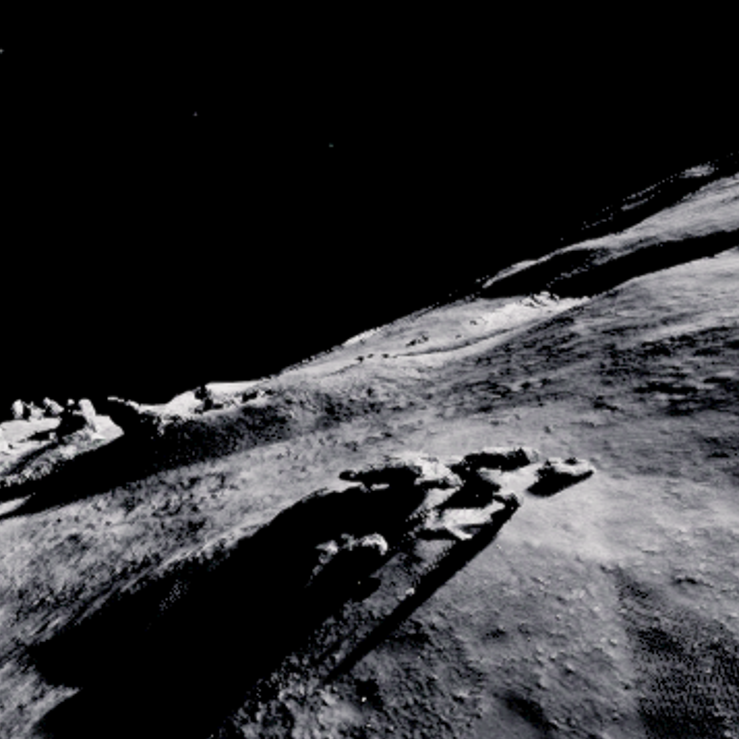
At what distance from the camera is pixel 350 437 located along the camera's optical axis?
31.3 m

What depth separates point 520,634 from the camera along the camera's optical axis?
31.4ft

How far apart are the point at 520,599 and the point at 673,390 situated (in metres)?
8.78

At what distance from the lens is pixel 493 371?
1189 inches

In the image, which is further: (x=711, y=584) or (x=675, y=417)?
(x=675, y=417)

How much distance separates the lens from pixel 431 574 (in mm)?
11772

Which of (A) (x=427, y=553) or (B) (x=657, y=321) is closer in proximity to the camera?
(A) (x=427, y=553)

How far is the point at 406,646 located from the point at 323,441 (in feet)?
76.6

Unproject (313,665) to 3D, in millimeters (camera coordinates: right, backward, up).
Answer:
(-796, -10851, -4628)

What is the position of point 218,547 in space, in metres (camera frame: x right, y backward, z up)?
(-3.57, -17.09, -4.33)

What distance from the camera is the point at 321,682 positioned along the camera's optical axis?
10408 millimetres

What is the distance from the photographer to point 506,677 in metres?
8.99

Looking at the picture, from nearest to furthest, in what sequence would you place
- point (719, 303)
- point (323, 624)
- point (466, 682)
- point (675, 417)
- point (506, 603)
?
point (466, 682), point (506, 603), point (323, 624), point (675, 417), point (719, 303)

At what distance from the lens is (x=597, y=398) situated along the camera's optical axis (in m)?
18.4

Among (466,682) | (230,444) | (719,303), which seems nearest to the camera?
(466,682)

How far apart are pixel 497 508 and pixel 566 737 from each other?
18.7ft

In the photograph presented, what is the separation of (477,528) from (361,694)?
9.63ft

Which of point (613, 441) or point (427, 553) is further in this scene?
point (613, 441)

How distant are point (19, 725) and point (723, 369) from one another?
17080mm

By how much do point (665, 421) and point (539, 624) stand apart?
7.18m

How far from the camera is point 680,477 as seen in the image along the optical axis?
475 inches

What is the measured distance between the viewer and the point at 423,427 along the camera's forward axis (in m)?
25.3

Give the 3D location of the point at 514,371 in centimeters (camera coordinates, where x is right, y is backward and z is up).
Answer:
(630, -2780, -10)
